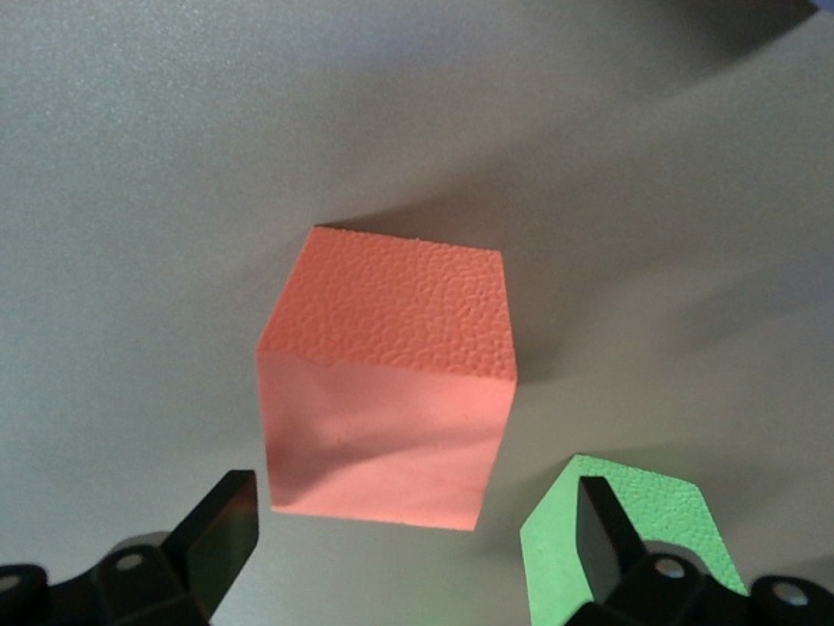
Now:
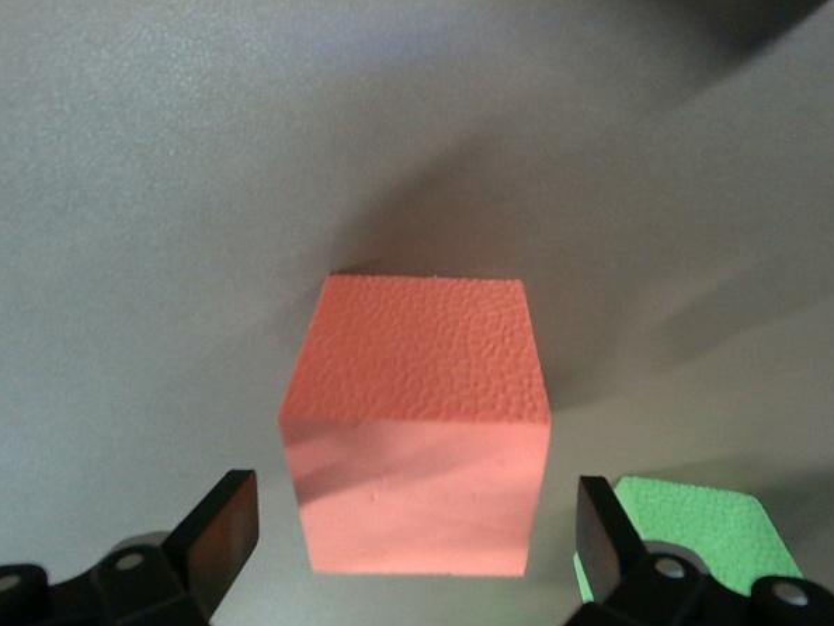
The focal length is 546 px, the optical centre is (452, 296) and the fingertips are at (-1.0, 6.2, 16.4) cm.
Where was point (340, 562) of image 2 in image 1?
[299, 502]
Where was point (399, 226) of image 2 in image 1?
[388, 185]
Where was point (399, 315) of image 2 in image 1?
[380, 270]
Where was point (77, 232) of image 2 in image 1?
[63, 154]
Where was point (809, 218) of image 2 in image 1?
[774, 221]
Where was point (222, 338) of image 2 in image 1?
[200, 279]
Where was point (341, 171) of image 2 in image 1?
[338, 124]
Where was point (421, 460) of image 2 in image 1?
[389, 405]
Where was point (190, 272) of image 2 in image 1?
[174, 209]
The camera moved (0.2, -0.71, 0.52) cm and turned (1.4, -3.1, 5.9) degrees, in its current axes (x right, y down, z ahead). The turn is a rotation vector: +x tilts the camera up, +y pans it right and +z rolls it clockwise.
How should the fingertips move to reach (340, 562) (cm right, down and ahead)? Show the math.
Same point in image 1: (299, 502)
Lens distortion: small
Without the rotation = (299, 502) rotated by (-1.4, 3.1, -5.9) degrees = (351, 528)
Shift in y = 528 - 562 = -34 px
Pixels from centre = 528 - 296 = 232 px
Depth = (focal length · move down - pixels from centre · move ahead) / shift = (546 · (-0.71) - 232 · 0.52) / (-34) = (-387.66 - 120.64) / (-34) = -508.3 / (-34) = 15.0 cm
Right of the camera = (x - centre x) · depth / focal length = (340 - 452) · 15.0 / 546 = -3.1 cm
Down from the camera = (y - centre y) · depth / focal length = (562 - 296) · 15.0 / 546 = 7.3 cm
Offset = (right, down, depth) - fingertips = (-3.1, 7.3, 15.0) - (-1.0, 6.2, 16.4) = (-2.1, 1.1, -1.4) cm
Between the fingers? maybe
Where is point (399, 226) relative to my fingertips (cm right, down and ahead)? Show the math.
Same point in image 1: (388, 185)
Lens distortion: small
Without the rotation = (388, 185) rotated by (-1.4, 3.1, -5.9) degrees = (408, 205)
Shift in y = 205 - 226 = -21 px
Pixels from centre = 205 - 296 = -91 px
Depth = (focal length · move down - pixels from centre · move ahead) / shift = (546 · (-0.71) - (-91) · 0.52) / (-21) = (-387.66 - (-47.32)) / (-21) = -340.34 / (-21) = 16.2 cm
Right of the camera = (x - centre x) · depth / focal length = (399 - 452) · 16.2 / 546 = -1.6 cm
Down from the camera = (y - centre y) · depth / focal length = (226 - 296) · 16.2 / 546 = -2.1 cm
Offset = (right, down, depth) - fingertips = (-1.6, -2.1, 16.2) - (-1.0, 6.2, 16.4) = (-0.6, -8.3, -0.2) cm
Between the fingers? no
